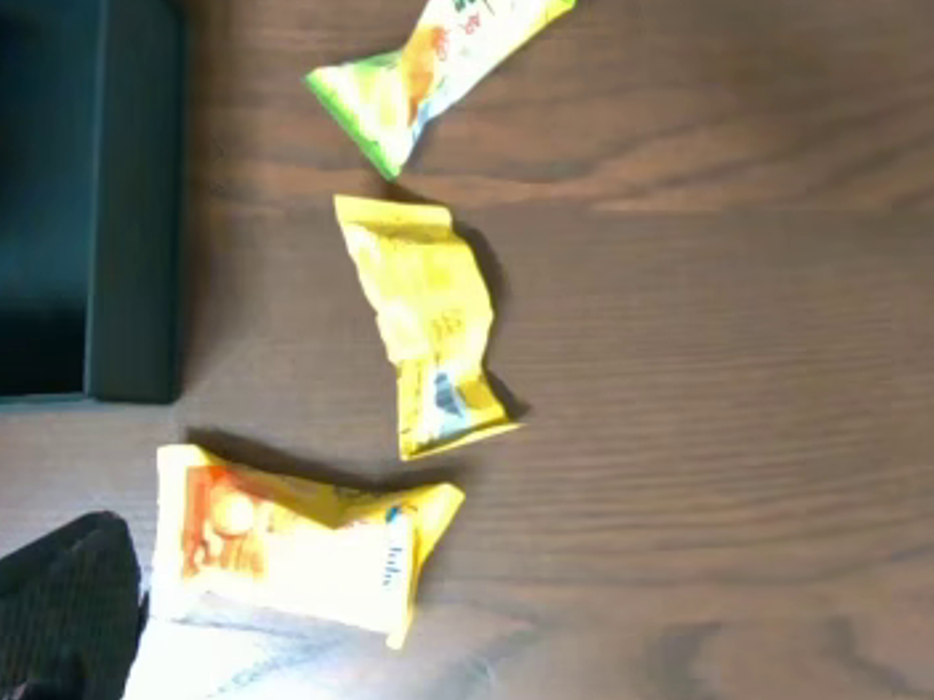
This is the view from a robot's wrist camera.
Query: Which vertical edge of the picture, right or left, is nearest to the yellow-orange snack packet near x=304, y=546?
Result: Left
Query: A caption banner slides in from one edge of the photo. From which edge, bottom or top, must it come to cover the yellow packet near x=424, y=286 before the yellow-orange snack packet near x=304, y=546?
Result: Top
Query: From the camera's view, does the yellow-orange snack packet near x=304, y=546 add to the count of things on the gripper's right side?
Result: No
